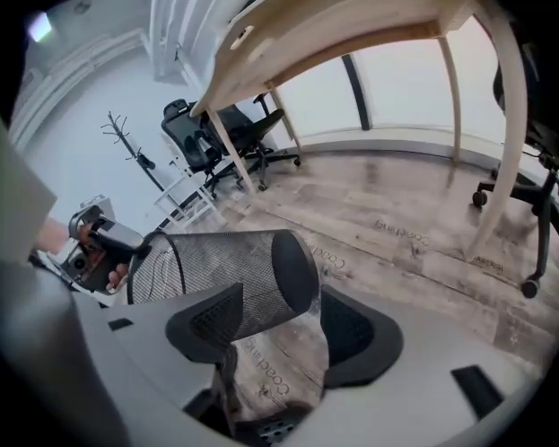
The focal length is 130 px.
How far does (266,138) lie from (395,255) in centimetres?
173.0

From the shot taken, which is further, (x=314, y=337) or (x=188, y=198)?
(x=188, y=198)

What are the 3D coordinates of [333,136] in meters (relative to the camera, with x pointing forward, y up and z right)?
(1.089, 0.805, 0.502)

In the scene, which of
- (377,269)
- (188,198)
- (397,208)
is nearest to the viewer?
(377,269)

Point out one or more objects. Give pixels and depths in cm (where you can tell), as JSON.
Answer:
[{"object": "grey wood-plank floor", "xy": [440, 265]}, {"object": "coat stand", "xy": [135, 153]}, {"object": "black office chair", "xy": [204, 144], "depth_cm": 125.7}, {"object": "pale wooden desk", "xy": [350, 36]}]

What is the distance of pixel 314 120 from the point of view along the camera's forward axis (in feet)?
4.120

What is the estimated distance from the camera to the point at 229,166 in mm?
2231

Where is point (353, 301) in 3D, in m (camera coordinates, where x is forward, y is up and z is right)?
(0.059, -0.040, 0.037)

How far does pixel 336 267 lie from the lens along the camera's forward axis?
0.411 m

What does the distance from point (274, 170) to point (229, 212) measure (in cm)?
60.7

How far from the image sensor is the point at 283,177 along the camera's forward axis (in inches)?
41.89

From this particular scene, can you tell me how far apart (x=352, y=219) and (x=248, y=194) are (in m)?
0.885

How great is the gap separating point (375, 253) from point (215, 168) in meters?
2.452

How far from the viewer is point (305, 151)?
4.166 ft

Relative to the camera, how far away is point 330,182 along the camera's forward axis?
74.4 cm

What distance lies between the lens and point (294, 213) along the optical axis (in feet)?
2.275

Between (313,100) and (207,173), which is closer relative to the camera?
(313,100)

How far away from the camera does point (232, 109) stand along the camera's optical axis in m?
1.142
